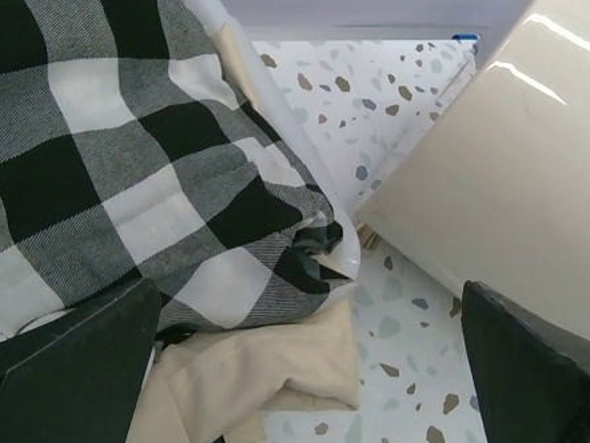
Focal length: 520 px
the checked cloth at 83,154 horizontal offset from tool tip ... Left: 4.6 in.
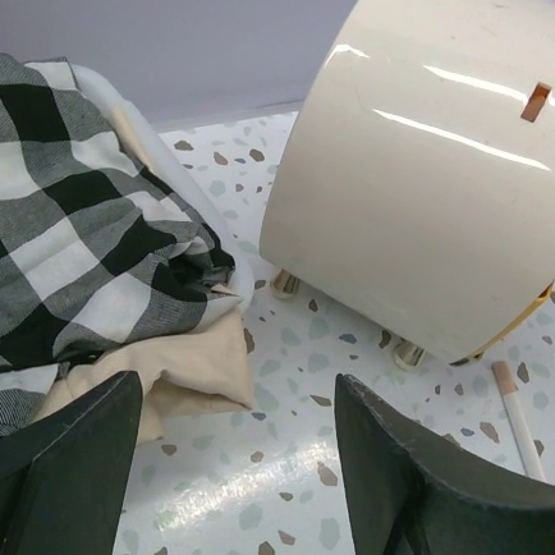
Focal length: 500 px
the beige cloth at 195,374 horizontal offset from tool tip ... Left: 1.0 in.
